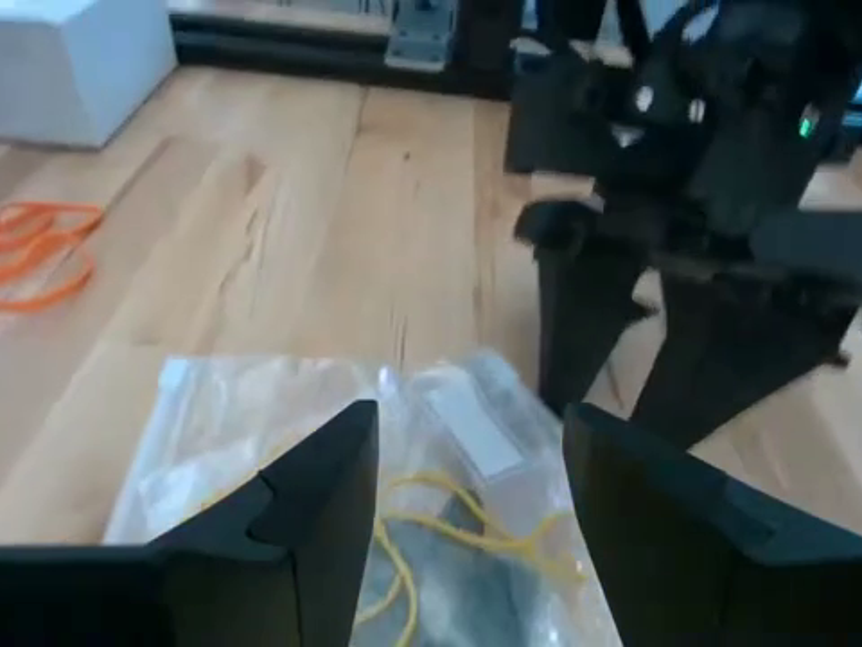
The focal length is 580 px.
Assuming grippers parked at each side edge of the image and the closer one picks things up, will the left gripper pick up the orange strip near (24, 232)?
yes
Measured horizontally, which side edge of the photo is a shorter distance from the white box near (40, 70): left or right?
left
